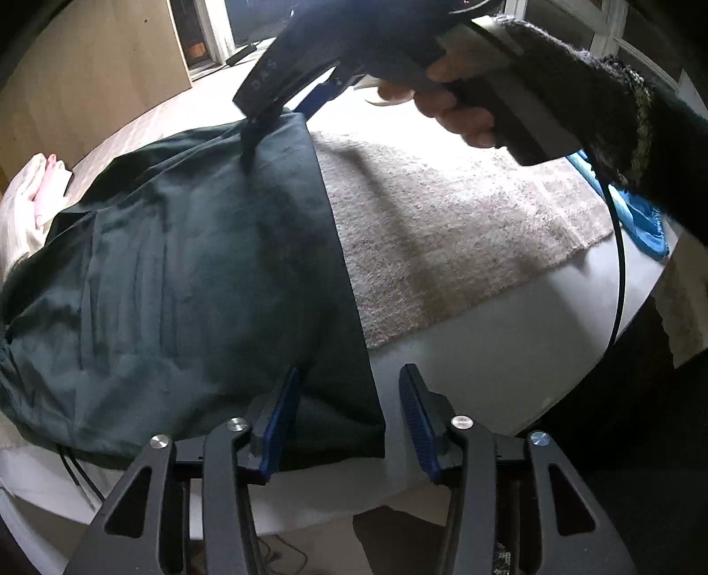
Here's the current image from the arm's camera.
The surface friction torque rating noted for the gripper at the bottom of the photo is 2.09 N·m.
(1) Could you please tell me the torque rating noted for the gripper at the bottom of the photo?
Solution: The noted torque rating is 2.09 N·m.
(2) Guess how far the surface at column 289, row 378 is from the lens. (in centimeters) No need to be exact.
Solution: approximately 11 centimeters
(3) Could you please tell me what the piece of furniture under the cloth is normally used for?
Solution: Holding or working on things
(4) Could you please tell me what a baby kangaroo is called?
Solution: A joey
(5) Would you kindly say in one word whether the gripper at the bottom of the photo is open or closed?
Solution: Open
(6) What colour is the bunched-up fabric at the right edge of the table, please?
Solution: Bright blue
